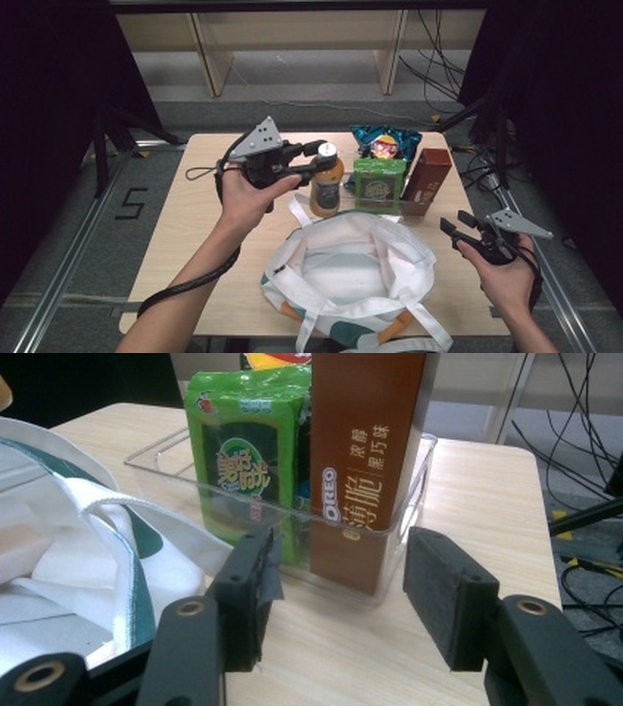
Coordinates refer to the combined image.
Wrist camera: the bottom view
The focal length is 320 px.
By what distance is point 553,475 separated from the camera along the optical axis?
151.3 centimetres

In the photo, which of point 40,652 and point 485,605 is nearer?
point 485,605

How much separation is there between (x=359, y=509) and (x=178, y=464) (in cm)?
24.7

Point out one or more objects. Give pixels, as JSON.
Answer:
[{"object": "clear plastic tray", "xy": [191, 474]}]

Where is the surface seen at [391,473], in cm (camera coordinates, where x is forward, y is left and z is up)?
(17.4, -4.4, 3.1)

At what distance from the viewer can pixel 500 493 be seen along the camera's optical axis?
358 mm

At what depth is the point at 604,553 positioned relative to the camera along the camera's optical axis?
113.3cm

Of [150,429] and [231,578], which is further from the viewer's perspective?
[150,429]

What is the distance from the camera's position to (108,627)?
0.235 metres

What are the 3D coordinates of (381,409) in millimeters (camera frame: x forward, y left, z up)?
(156, -34, 59)

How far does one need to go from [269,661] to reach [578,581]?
1.287 m

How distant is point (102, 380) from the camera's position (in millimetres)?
1285

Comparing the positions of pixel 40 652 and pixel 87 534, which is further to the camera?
pixel 87 534

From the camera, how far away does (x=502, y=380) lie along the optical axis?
1315 millimetres

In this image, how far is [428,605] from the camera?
89 millimetres

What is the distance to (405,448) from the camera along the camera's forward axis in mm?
163

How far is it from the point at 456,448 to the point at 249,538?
1.421ft

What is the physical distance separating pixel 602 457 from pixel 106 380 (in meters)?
2.323
